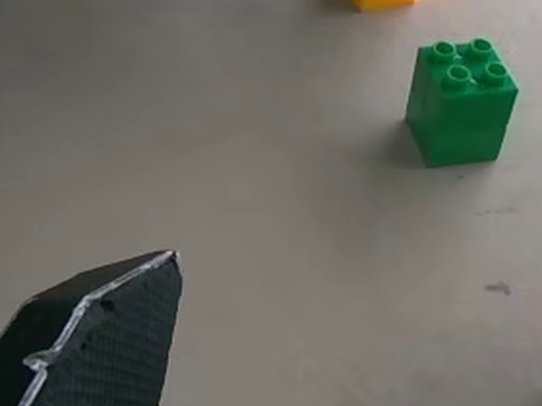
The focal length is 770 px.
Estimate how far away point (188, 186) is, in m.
0.279
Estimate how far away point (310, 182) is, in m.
0.287
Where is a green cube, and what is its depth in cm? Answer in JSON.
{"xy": [461, 101], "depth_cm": 27.8}
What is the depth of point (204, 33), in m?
0.338
